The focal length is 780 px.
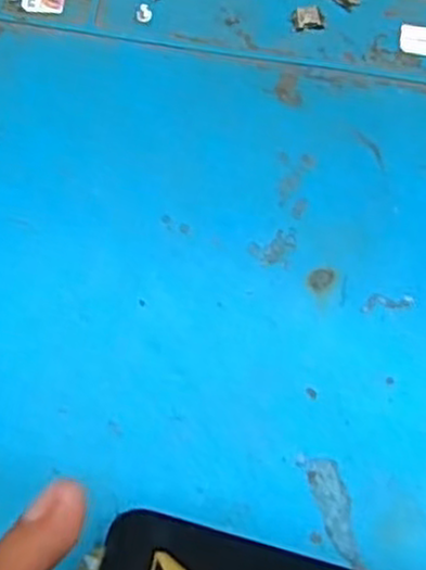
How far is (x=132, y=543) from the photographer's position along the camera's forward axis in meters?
0.181

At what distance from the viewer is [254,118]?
0.214m

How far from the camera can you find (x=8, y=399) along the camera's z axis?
19.8 centimetres

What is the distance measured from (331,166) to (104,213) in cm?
6.3

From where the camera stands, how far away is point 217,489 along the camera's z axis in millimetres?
196

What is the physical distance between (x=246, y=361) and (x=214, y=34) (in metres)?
0.093

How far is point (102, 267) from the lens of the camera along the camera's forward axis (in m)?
0.206

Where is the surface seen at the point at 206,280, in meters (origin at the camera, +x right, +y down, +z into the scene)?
(-0.002, -0.001, 0.206)

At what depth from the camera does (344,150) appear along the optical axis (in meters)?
0.214

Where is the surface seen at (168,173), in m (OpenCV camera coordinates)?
(-0.012, -0.030, 0.211)

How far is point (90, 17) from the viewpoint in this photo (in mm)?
218

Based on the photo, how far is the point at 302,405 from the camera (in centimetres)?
20.1

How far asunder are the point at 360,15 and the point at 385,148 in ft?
0.136

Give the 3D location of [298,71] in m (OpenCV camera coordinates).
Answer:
(0.025, -0.061, 0.218)

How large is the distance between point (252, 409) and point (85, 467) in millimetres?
43

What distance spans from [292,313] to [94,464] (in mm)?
61

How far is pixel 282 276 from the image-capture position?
0.678 feet
